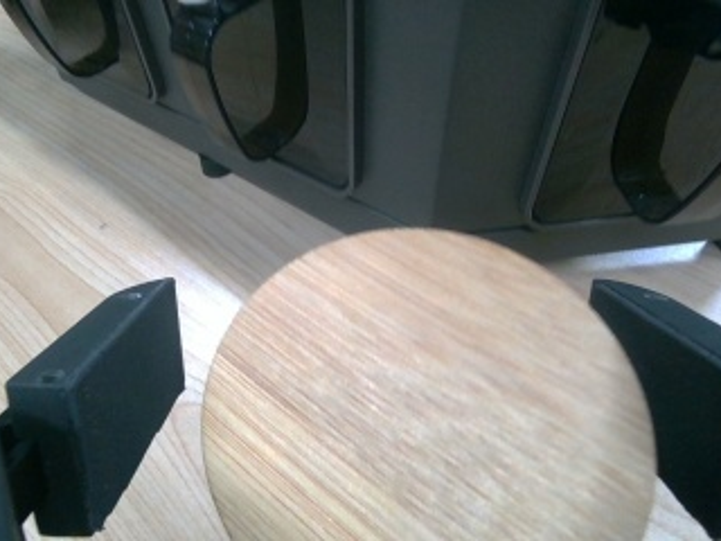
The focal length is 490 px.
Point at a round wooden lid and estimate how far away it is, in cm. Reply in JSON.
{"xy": [426, 391], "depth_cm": 7.8}
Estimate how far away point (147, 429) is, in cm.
8.1
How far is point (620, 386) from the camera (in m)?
0.07
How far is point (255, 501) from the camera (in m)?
0.06
